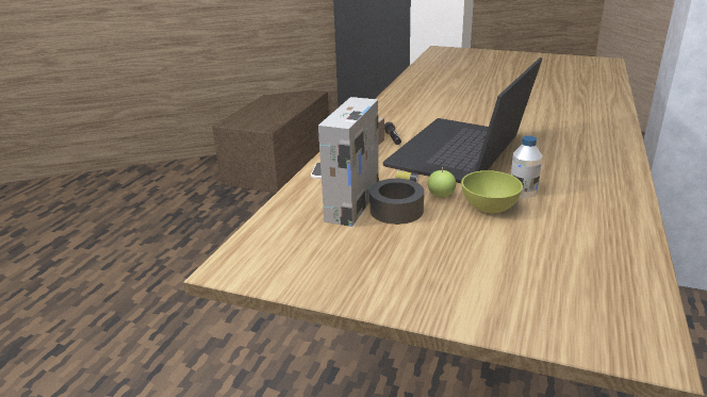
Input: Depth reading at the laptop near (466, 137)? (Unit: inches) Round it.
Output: 59 in
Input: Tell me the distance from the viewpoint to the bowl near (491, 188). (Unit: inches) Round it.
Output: 48 in
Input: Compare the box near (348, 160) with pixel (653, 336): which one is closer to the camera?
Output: Pixel (653, 336)
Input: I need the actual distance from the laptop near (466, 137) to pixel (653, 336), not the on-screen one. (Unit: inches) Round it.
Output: 31 in
